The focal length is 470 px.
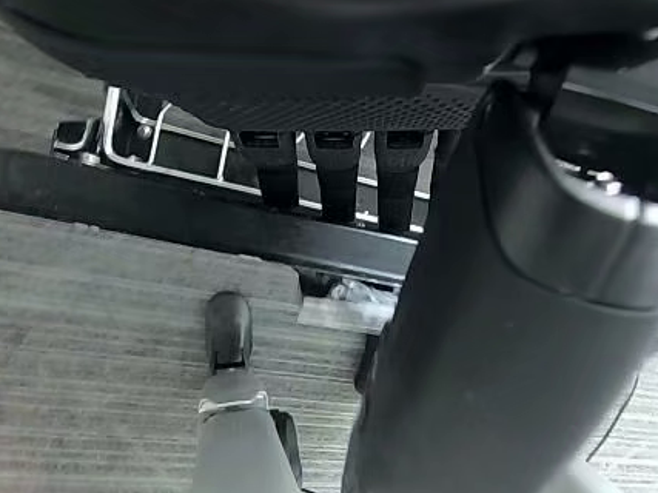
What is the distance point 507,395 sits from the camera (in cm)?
6.3

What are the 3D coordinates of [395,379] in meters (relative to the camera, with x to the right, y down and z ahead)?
(0.011, 0.021, 0.074)

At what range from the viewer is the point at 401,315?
73 millimetres

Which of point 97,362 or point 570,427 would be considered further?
point 97,362

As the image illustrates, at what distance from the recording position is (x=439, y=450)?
7.3 centimetres

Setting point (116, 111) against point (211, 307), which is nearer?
point (116, 111)

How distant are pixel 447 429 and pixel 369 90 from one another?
51 mm

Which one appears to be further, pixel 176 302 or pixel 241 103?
pixel 176 302

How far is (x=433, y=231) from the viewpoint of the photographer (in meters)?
0.07

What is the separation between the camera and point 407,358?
0.231 ft

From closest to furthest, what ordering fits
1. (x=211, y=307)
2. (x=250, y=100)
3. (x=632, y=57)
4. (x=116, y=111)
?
(x=632, y=57), (x=250, y=100), (x=116, y=111), (x=211, y=307)

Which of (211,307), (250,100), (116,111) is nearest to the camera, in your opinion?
(250,100)

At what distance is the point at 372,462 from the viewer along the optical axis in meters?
0.09

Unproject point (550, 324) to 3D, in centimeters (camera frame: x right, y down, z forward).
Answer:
(2.8, 1.0, 5.6)

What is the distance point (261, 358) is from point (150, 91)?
0.76 meters

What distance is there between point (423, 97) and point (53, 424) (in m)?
0.83

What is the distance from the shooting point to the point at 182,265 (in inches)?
29.06

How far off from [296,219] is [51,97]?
0.63m

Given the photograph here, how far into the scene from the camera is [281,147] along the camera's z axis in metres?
0.14

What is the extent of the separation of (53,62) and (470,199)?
29.82 inches

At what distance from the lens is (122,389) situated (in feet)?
2.47

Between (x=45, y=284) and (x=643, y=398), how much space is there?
1.17 m

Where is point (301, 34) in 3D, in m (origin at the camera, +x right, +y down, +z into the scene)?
(-0.003, -0.024, 0.051)
